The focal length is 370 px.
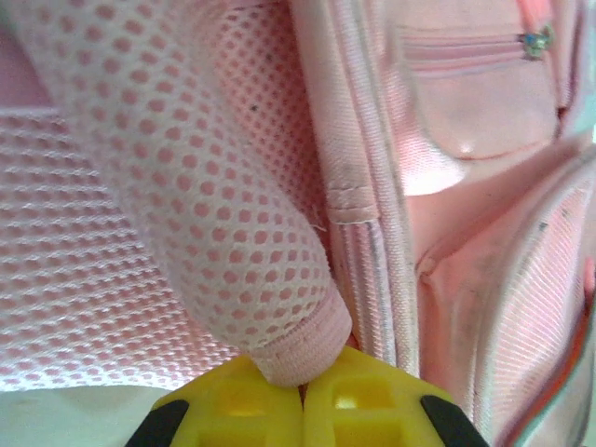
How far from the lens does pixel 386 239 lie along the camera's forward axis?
9.0cm

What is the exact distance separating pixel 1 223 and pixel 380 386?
7.9 cm

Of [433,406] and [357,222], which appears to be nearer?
[433,406]

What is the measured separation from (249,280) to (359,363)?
31mm

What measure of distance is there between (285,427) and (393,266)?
4.8 cm

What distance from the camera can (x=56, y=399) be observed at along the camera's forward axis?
91mm

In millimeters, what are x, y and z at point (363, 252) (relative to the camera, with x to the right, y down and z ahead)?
(16, 7, 88)

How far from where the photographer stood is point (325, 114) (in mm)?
83

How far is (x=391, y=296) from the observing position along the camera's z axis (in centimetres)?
9.3

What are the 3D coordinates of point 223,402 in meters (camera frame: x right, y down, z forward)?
(-0.013, 0.032, 0.064)

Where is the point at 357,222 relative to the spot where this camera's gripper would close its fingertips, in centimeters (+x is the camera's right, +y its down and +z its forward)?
(1.2, -3.5, -0.7)

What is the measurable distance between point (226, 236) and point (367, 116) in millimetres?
44

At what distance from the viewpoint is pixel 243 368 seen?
75 millimetres

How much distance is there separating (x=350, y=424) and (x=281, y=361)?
0.61 inches

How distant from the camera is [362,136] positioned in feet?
0.275

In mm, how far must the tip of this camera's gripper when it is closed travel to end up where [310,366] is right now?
28

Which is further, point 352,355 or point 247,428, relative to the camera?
point 352,355

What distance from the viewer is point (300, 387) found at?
0.222 feet

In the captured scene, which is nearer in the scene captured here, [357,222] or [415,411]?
[415,411]

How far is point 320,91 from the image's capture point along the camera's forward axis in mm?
82

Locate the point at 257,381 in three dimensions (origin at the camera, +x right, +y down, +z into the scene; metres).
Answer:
(-0.008, 0.031, 0.071)

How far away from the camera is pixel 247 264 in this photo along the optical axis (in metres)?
0.061
